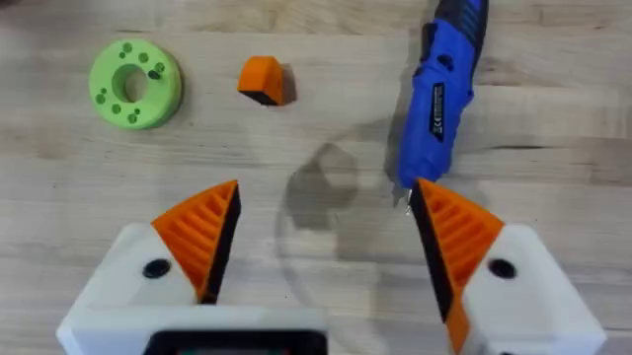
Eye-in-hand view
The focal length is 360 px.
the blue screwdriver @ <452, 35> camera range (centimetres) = 31.0
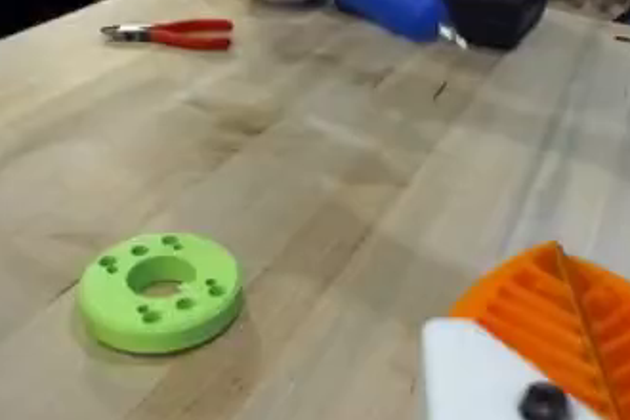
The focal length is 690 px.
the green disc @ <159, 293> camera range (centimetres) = 40.7
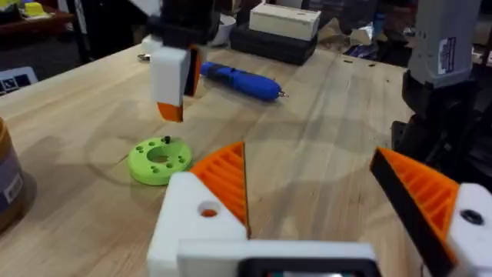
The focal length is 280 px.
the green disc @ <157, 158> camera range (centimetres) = 41.8
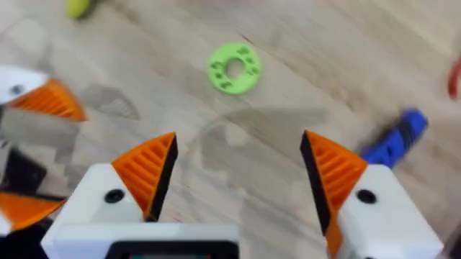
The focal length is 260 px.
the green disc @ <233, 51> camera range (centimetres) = 44.1
